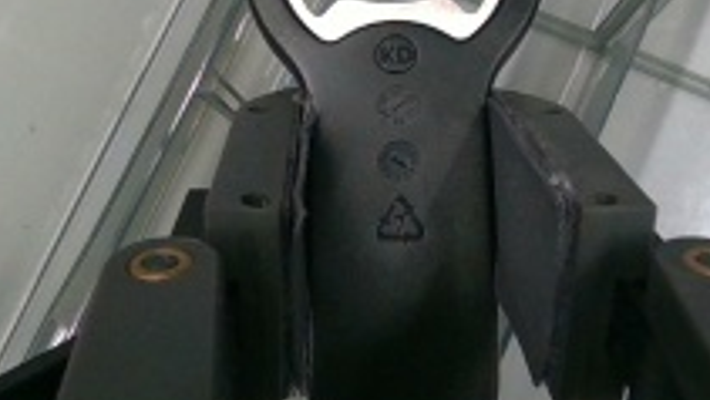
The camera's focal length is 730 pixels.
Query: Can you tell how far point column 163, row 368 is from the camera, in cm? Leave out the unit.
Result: 6.1
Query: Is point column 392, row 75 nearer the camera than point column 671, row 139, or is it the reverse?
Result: point column 392, row 75
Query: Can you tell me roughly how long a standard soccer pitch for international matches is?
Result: It is usually about 100 to 110 metres long.
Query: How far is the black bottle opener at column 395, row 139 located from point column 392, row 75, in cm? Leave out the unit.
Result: 0.8
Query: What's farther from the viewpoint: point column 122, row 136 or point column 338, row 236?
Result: point column 122, row 136
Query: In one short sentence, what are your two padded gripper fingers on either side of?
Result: They are on either side of the black handle of a tool.
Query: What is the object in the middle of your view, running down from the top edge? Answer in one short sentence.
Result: It is a black handled tool with a shiny metal end, which looks like a bottle opener.
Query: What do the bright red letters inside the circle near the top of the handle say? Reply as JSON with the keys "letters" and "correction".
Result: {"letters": "KD", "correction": "The letters are not bright red; they are black like the handle."}
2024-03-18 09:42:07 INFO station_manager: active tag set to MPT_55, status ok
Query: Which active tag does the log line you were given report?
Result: MPT_55
